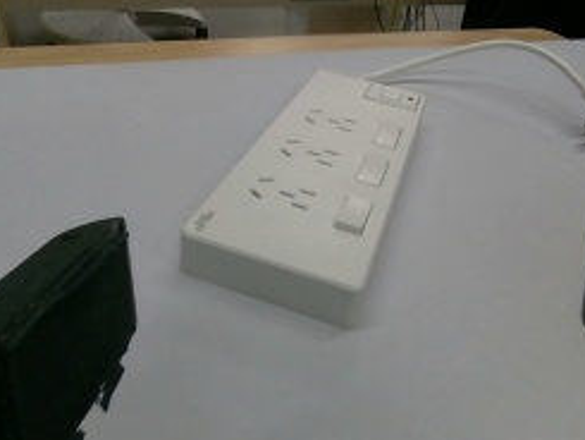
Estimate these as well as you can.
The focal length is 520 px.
Where along the depth axis is the surface at column 330, row 273, counting from the camera?
a: 12.0 cm
b: 22.3 cm

b: 22.3 cm

Report the depth value at the surface at column 373, row 113.
a: 34.5 cm
b: 109.6 cm
c: 61.5 cm

a: 34.5 cm

Which of these is closer to the viewer: the surface at column 158, row 161 or the surface at column 34, row 8?
a: the surface at column 34, row 8
b: the surface at column 158, row 161

b: the surface at column 158, row 161

Note to self: check how much farther the surface at column 278, row 75 is from the camera than the surface at column 187, row 424.
a: 42.4 cm
b: 24.6 cm
c: 14.3 cm
d: 8.3 cm

b: 24.6 cm

